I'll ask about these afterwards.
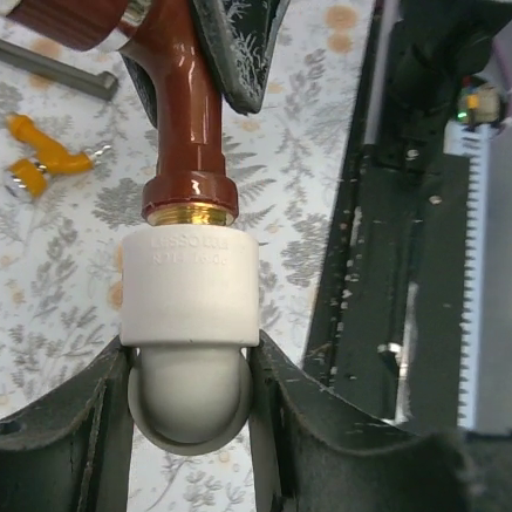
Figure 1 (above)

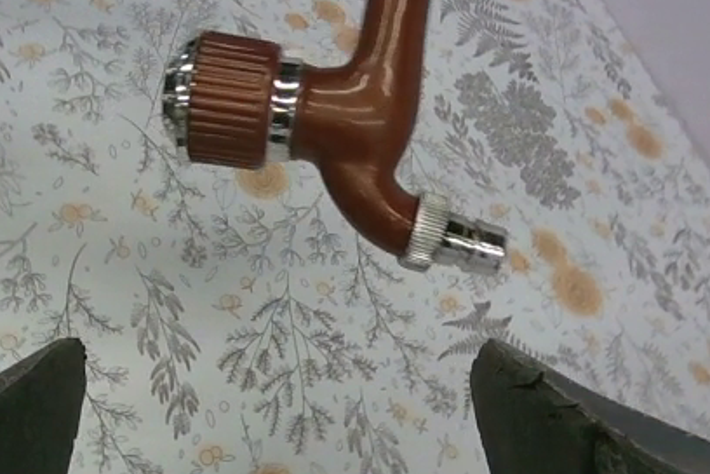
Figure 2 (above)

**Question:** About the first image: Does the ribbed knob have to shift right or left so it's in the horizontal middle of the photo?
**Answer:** right

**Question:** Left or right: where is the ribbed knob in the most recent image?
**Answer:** left

